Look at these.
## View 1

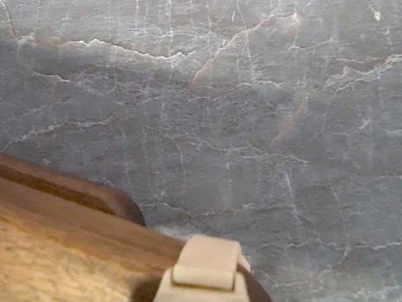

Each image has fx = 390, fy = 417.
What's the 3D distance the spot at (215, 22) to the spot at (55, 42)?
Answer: Approximately 91 millimeters.
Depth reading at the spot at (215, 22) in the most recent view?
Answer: Approximately 195 millimeters.
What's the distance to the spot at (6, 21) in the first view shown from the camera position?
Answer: Approximately 222 millimeters.
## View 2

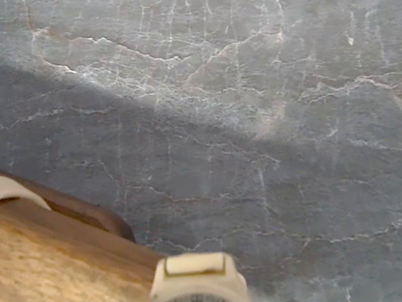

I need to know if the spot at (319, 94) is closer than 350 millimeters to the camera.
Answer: Yes.
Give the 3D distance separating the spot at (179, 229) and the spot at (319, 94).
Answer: Approximately 99 millimeters.
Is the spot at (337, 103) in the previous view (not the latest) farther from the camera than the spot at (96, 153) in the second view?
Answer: No.
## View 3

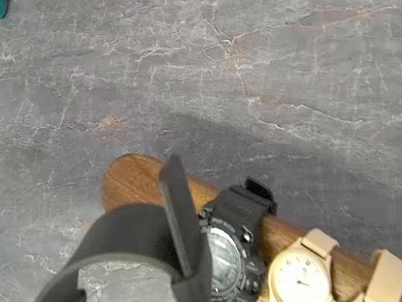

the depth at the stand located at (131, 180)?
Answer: Approximately 272 millimeters.
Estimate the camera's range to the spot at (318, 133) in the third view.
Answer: Approximately 321 millimeters.
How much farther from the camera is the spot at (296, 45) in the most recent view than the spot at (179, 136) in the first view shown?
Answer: 161 millimeters.
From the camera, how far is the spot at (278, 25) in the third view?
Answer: Approximately 367 millimeters.
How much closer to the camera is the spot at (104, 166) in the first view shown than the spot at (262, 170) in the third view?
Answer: 131 millimeters.
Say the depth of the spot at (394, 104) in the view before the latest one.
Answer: Approximately 198 millimeters.
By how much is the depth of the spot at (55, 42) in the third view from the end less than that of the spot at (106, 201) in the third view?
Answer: 67 millimeters.
